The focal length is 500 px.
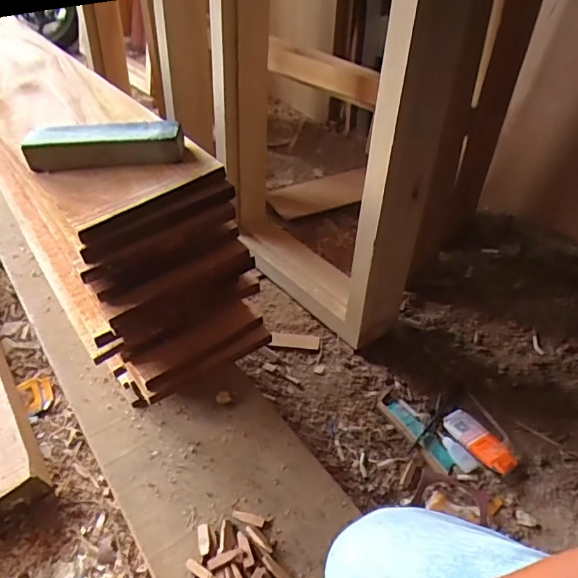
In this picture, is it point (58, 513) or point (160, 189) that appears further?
point (58, 513)

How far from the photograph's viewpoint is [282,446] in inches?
30.95

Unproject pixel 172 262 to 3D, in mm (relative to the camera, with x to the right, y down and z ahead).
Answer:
(-144, -33, 615)

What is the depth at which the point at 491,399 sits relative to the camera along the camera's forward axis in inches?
34.71

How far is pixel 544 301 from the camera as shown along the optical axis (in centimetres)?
106.0

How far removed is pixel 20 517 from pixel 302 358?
0.523 meters

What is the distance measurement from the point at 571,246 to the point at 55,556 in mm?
1189

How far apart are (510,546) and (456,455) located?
42.3cm

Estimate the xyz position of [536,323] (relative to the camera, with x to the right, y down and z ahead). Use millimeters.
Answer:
(510, 70, 1021)

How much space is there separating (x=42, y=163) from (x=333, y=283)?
0.590 meters

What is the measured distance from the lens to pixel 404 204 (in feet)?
2.773

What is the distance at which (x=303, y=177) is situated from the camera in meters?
1.382

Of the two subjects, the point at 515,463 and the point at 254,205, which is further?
the point at 254,205

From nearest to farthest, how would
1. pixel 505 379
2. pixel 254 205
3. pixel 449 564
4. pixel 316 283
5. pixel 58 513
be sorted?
pixel 449 564 → pixel 58 513 → pixel 505 379 → pixel 316 283 → pixel 254 205

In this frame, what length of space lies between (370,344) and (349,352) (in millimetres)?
46

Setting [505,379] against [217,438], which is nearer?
[217,438]

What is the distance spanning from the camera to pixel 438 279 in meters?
1.093

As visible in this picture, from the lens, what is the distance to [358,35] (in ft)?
3.956

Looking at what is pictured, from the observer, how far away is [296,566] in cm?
66.1

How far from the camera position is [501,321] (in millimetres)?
1024

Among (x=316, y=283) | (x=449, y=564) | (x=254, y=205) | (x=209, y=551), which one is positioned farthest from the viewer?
(x=254, y=205)

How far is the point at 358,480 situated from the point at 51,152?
2.114ft

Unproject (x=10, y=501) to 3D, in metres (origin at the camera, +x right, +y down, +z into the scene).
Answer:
(-0.423, 0.323, 0.756)
